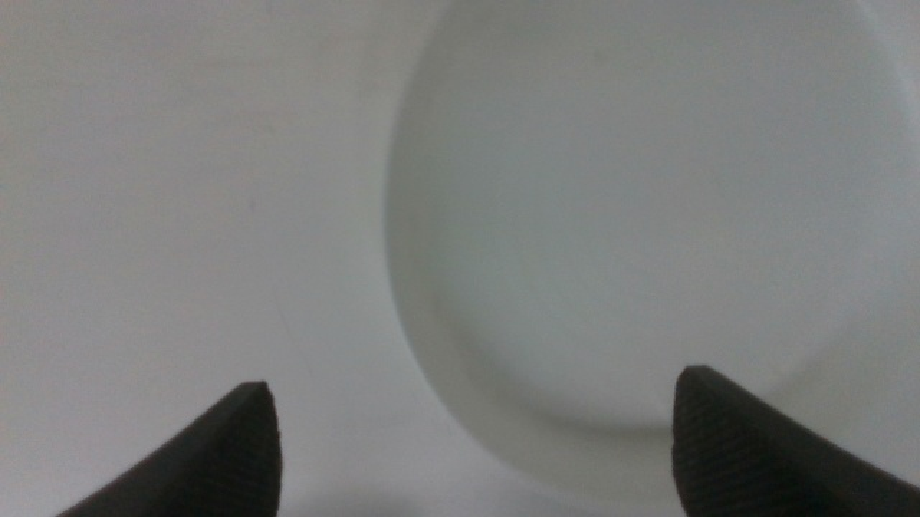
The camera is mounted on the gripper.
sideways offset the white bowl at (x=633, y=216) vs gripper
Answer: 47 millimeters right.
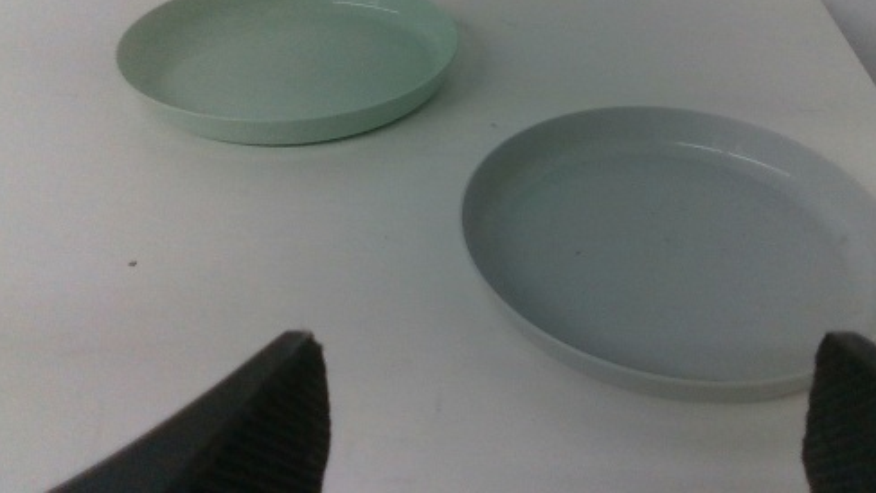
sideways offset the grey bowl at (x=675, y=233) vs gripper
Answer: 60 millimeters right.
